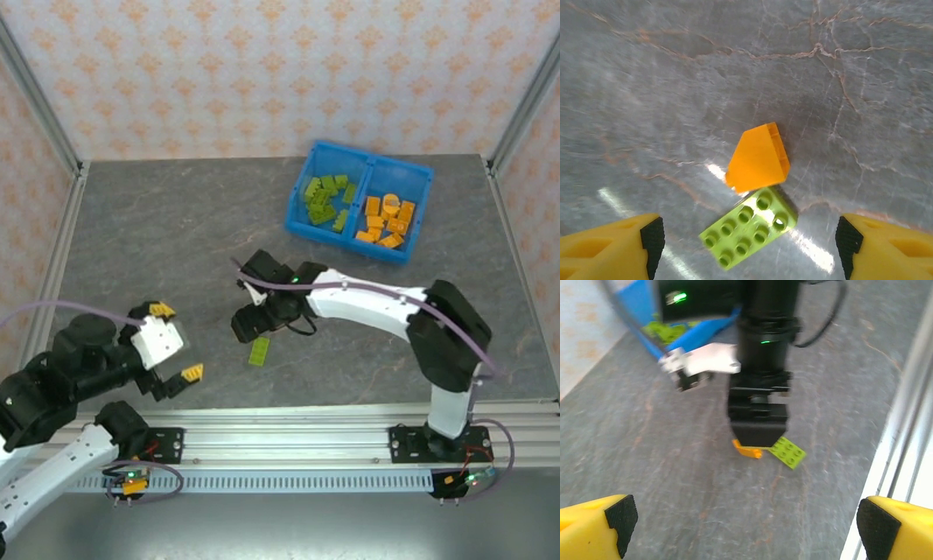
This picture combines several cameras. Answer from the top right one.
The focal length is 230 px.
Tell me: the table seen at (x=647, y=88) or the surface at (x=854, y=99), which is nearer the camera?
[A] the table seen at (x=647, y=88)
[B] the surface at (x=854, y=99)
Answer: B
Tell me: the surface at (x=805, y=13) or the surface at (x=703, y=115), which is nearer the camera?
[A] the surface at (x=703, y=115)
[B] the surface at (x=805, y=13)
Answer: B
Tell me: the surface at (x=670, y=224) or the green lego seen at (x=749, y=231), which is nearer the camera?
[A] the green lego seen at (x=749, y=231)
[B] the surface at (x=670, y=224)
Answer: A
distance camera the surface at (x=683, y=87)
[A] 16 centimetres
[B] 8 centimetres
[C] 60 centimetres
[D] 31 centimetres
Answer: A
